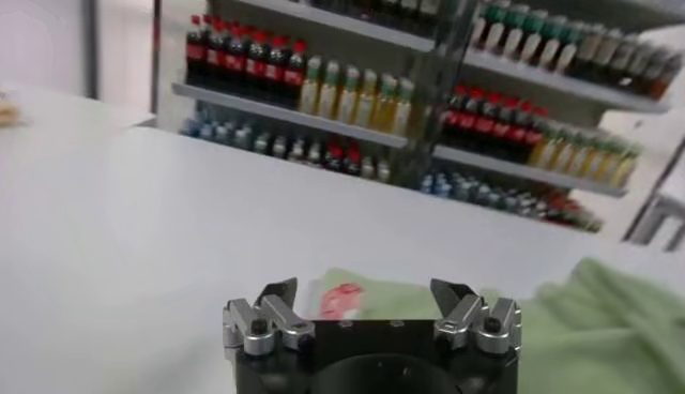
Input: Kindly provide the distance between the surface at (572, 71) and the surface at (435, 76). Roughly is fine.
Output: 0.6m.
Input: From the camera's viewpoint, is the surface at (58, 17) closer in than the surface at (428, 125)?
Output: No.
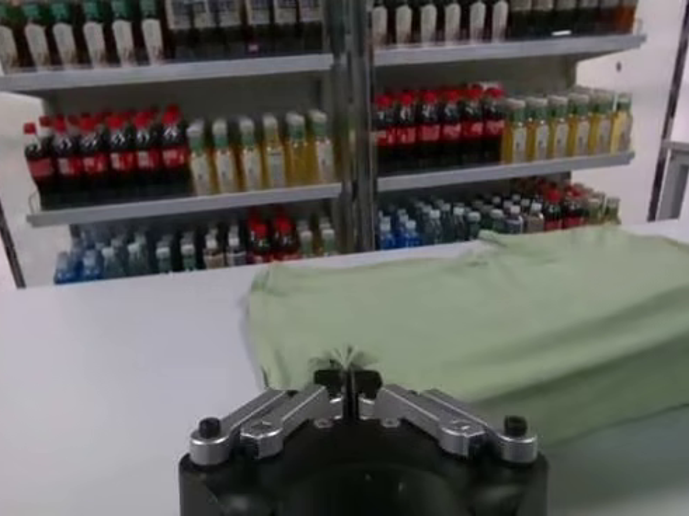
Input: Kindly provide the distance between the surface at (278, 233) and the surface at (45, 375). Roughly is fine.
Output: 1.0m.
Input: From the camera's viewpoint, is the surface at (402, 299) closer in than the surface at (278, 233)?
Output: Yes.
